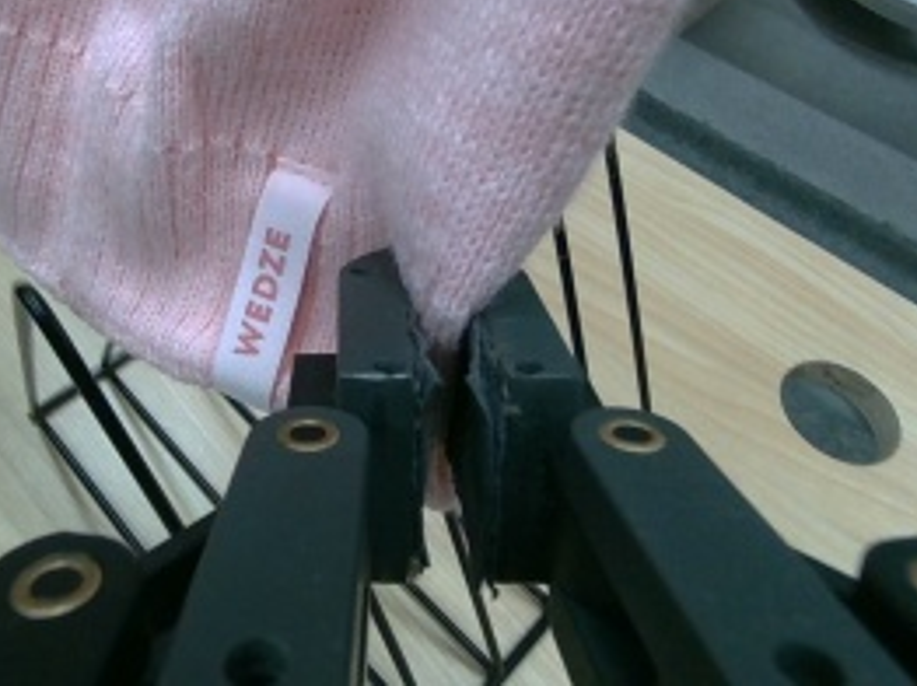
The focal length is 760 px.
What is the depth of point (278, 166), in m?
0.127
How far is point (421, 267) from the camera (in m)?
0.093
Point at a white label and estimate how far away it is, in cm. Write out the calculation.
Position in the image: (271, 295)
Opposite edges: (240, 276), (298, 292)
Size in the image = sqrt((298 - 240)^2 + (292 - 276)^2) = 60 px
Real size ≈ 1.1 cm
Distance from the camera = focal length * real size / size in the image = 760 * 1.1 / 60 = 13.9 cm
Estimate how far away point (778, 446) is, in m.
0.312
